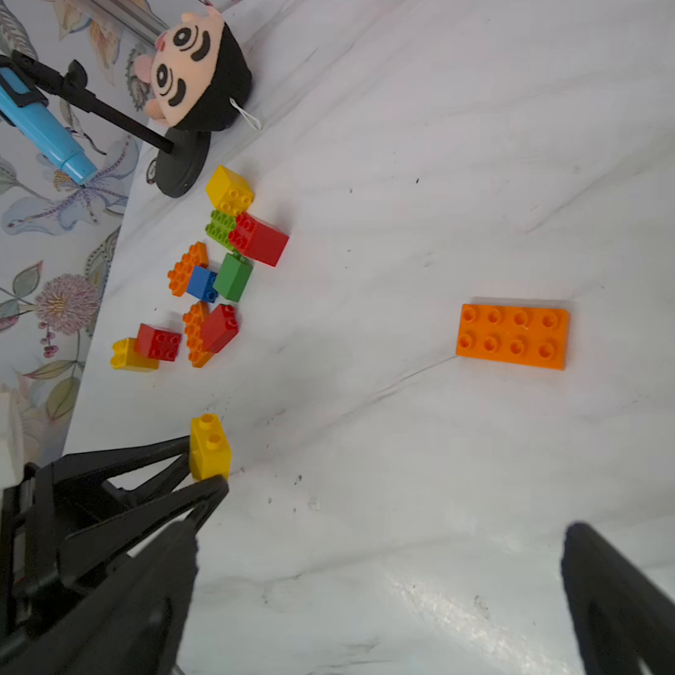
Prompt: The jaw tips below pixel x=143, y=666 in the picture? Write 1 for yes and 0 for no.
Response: 0.

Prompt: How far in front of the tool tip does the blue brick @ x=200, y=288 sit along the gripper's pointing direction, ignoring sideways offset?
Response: The fingertips would draw even with the blue brick @ x=200, y=288 after a forward move of 35.0 cm.

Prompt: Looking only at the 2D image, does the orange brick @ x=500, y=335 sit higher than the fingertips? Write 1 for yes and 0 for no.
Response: 1.

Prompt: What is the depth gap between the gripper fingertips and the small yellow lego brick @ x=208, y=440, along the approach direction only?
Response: Projected onto the approach axis, the distance from the fingertips to the small yellow lego brick @ x=208, y=440 comes to 11.9 cm.

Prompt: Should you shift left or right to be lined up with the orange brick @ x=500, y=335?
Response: Compared with the jaws, the orange brick @ x=500, y=335 is off to the right.

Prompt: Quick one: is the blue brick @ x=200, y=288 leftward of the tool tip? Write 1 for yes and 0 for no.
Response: 1

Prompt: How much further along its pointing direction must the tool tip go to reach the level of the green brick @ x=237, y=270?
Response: In the gripper's forward direction, the gap from the tips to the green brick @ x=237, y=270 measures 32.9 cm.

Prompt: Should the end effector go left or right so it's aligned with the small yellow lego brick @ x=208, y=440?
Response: In the photo, the small yellow lego brick @ x=208, y=440 is found to the left of the gripper.

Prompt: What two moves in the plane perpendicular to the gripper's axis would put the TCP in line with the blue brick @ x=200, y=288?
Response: In the gripper's frame, pointing the fingers straight at the blue brick @ x=200, y=288 calls for a shift of 19.5 cm to the left and 8.6 cm down.

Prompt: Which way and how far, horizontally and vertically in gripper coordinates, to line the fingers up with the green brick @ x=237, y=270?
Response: The in-plane displacement from the gripper axis to the green brick @ x=237, y=270 amounts to 14.4 cm to the left and 5.8 cm down.

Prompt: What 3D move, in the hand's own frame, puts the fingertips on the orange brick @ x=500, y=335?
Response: In the end effector's own frame, reaching the orange brick @ x=500, y=335 takes a move of 7.2 cm to the right, 3.2 cm down and 15.8 cm forward.

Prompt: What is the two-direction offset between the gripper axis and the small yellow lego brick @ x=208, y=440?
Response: Aligning the claw with the small yellow lego brick @ x=208, y=440 in the end effector's frame takes 9.8 cm to the left and 7.5 cm down.

